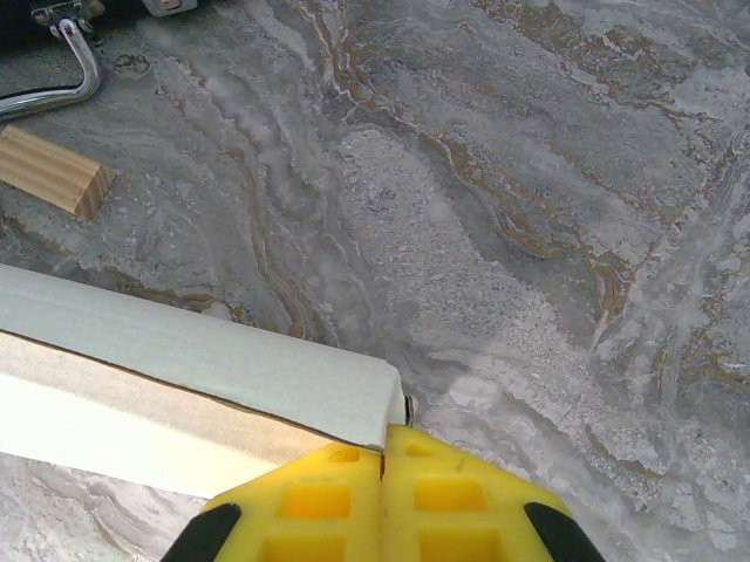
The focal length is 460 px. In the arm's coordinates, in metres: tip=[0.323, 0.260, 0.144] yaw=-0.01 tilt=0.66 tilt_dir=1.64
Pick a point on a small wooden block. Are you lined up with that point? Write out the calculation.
Small wooden block: pixel (38, 166)
Going straight down, the gripper lands at: (397, 411)
Offset right in the image ≈ -0.185 m
Offset up in the image ≈ 0.127 m
Image right, in the arm's axes = (cos(yaw), sin(yaw)) = (cos(-0.01), sin(-0.01)) = (1.000, -0.010)
Image up, in the arm's axes = (-sin(yaw), cos(yaw)) = (0.010, 1.000)
Move = offset right × image right + offset up × image up = -0.185 × (1.000, -0.010) + 0.127 × (0.010, 1.000) = (-0.184, 0.129) m
New position = tip + move = (0.323, 0.260) + (-0.184, 0.129) = (0.139, 0.389) m
Length of the move = √((-0.184)² + 0.129²) = 0.225 m
Lined up (within 0.02 m)? 0.225 ≥ 0.02, so no
